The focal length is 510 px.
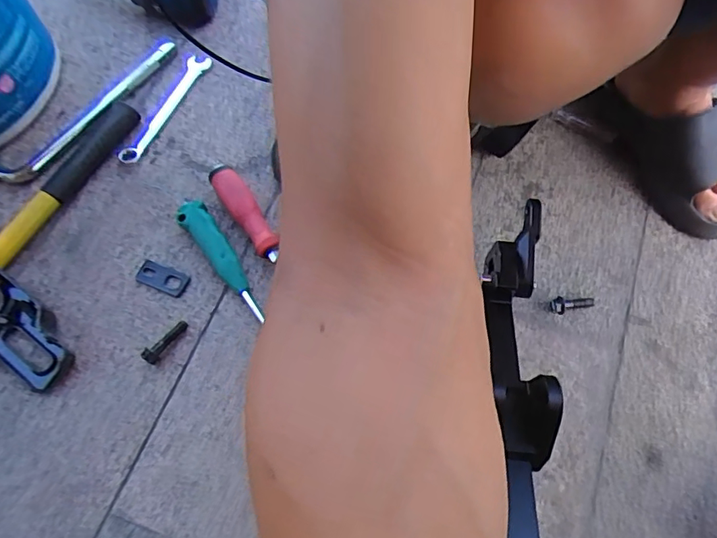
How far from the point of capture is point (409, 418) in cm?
17.0

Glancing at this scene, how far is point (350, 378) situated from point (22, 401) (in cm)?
45.2

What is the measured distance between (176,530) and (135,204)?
328 mm

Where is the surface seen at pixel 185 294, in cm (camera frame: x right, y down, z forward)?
(-17.5, 2.6, 54.1)

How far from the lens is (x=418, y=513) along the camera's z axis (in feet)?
0.53

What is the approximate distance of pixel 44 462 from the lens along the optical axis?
0.48m

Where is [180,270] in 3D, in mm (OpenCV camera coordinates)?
(-184, 2, 553)

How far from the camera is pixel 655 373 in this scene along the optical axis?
0.49 metres

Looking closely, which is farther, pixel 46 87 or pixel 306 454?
pixel 46 87

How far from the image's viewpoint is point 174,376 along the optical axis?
510mm

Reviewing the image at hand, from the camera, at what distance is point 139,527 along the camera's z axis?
0.46 m

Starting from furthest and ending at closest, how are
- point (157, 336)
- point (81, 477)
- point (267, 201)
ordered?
point (267, 201) → point (157, 336) → point (81, 477)

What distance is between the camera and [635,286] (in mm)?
529

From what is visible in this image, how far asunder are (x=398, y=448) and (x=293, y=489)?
3.6 centimetres

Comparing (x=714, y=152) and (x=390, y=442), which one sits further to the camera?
(x=714, y=152)

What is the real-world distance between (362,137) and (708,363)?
50.9 cm

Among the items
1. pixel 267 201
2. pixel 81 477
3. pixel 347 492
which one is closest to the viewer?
pixel 347 492

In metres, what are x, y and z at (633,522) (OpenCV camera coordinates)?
(0.250, 0.231, 0.444)

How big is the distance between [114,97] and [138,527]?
0.48 meters

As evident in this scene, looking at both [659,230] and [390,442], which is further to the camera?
[659,230]

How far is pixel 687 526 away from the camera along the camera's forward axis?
440mm

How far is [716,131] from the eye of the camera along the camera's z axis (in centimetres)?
52.0

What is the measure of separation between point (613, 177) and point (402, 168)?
505 millimetres
